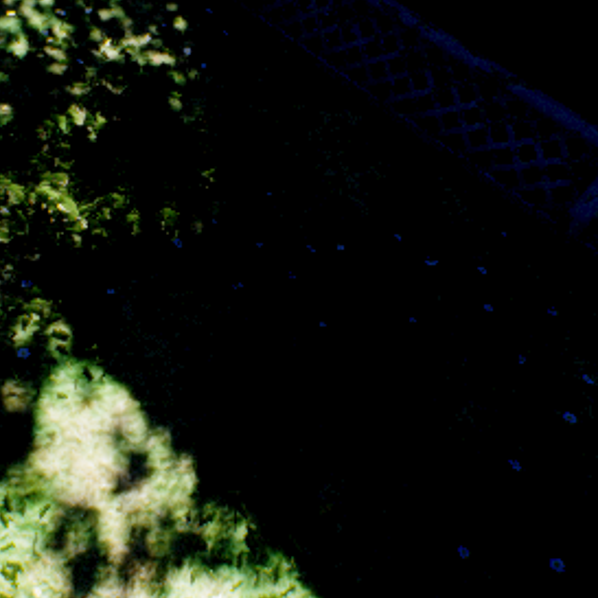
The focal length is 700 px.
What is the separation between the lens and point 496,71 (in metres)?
6.21

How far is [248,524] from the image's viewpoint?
12.5ft

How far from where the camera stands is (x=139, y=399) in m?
4.05

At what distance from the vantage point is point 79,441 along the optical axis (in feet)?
12.3

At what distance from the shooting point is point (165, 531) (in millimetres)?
3648

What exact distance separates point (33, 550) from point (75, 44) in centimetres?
461

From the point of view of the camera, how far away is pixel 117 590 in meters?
3.38

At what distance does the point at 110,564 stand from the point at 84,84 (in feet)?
12.8

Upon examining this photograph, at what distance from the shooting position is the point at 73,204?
474 cm

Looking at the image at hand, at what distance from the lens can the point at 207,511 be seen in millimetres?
3799

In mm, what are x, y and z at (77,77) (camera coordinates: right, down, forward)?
(-1950, -1946, 5763)

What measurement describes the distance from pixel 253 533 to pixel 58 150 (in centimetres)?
307

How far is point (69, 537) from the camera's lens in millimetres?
3438

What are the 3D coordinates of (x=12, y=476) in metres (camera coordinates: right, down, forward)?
(-1.46, 0.88, 3.50)

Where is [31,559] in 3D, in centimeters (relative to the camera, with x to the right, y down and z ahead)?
(-127, 120, 331)
